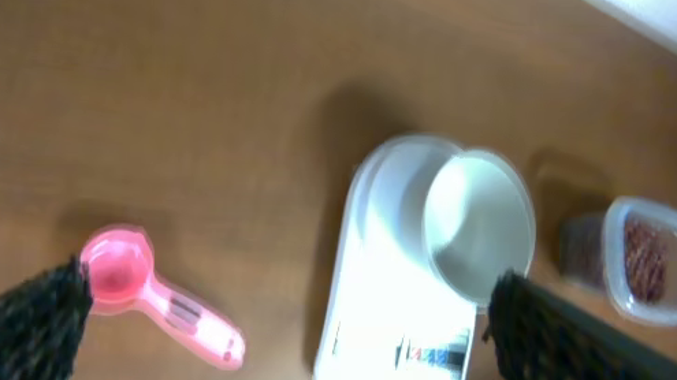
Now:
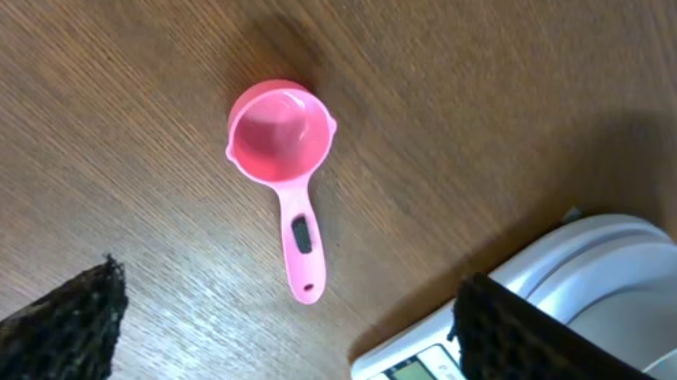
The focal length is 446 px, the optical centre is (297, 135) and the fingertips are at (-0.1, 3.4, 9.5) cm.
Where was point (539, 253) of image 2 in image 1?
[349, 207]
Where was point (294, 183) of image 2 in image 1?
[148, 285]
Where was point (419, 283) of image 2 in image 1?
[303, 285]
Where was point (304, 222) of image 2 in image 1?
[177, 304]
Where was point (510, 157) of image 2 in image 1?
[282, 169]
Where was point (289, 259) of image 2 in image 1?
[191, 345]
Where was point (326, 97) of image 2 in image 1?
[138, 218]
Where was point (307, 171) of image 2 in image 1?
[149, 273]
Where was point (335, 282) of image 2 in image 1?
[247, 327]
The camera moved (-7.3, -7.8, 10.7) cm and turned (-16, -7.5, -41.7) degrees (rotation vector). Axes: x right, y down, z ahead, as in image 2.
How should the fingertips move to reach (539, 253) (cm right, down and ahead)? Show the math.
Match in image 1: (349, 207)
Lens distortion: small
With the camera's turn undone = (349, 207) rotated by (16, 7.5, 41.7) degrees = (385, 129)
Disparity in x = 385 - 539 = -154 px
Pixels from centre = 385 - 297 = 88 px
Depth = (focal length * move right - pixels from centre * move ahead) / disparity = (446 * (-7.3) - 88 * 10.7) / (-154) = (-3255.8 - 941.6) / (-154) = -4197.4 / (-154) = 27.3 cm
Right of the camera ~ 15.0 cm
Down from the camera ~ 7.3 cm
From the fingertips = (right, down, depth) - fingertips = (15.0, 7.3, 27.3) - (-0.1, 3.4, 9.5) = (15.1, 3.9, 17.8) cm
Between the fingers? no
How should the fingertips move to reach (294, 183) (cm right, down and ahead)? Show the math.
Match in image 1: (148, 285)
Lens distortion: small
With the camera's turn undone = (148, 285) rotated by (16, 7.5, 41.7) degrees = (193, 55)
Disparity in y = 55 - 183 = -128 px
Pixels from centre = 55 - 135 = -80 px
Depth = (focal length * move down - pixels from centre * move ahead) / disparity = (446 * (-7.8) - (-80) * 10.7) / (-128) = (-3478.8 - (-856)) / (-128) = -2622.8 / (-128) = 20.5 cm
Right of the camera = (x - centre x) * depth / focal length = (294 - 297) * 20.5 / 446 = -0.1 cm
Down from the camera = (y - centre y) * depth / focal length = (183 - 135) * 20.5 / 446 = 2.2 cm
From the fingertips = (right, down, depth) - fingertips = (-0.1, 2.2, 20.5) - (-0.1, 3.4, 9.5) = (0.0, -1.2, 11.0) cm
Between the fingers? no
